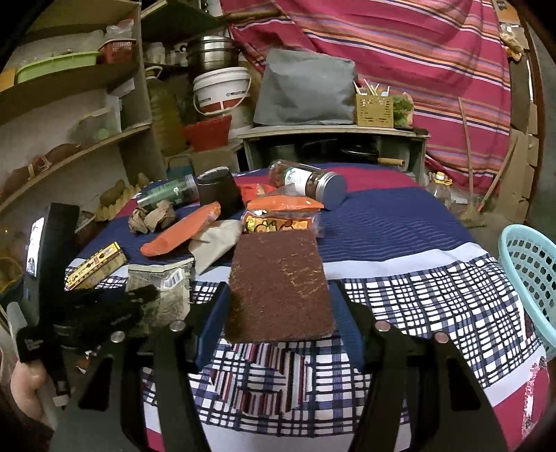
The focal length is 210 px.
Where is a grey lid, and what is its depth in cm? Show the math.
Pixel: (330, 187)
Opposite edges: (323, 205), (339, 174)
Size in pixels = √((339 - 323)² + (205 - 174)²) = 35 px
Physical size ≈ 5.3 cm
Depth = focal length × physical size / size in pixels = 210 × 5.3 / 35 = 31.8 cm
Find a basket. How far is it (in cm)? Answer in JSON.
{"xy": [375, 110], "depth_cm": 68.4}
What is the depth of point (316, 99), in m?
0.750
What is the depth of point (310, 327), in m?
0.108
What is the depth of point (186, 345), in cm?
6.6
